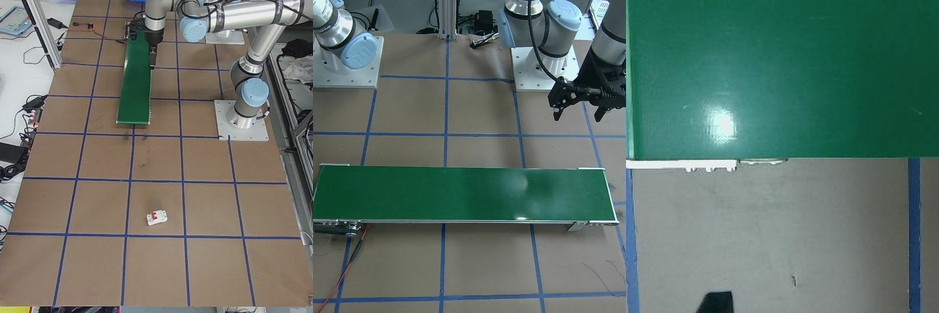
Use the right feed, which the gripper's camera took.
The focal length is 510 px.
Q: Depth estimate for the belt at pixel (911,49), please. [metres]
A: About 0.341 metres
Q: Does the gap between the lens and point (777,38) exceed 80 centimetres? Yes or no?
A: No
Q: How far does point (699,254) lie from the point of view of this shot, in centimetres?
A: About 45.9 centimetres
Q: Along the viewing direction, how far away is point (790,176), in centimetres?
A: About 43.8 centimetres
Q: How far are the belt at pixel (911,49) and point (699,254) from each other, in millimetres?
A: About 251 millimetres
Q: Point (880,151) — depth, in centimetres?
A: About 35.4 centimetres
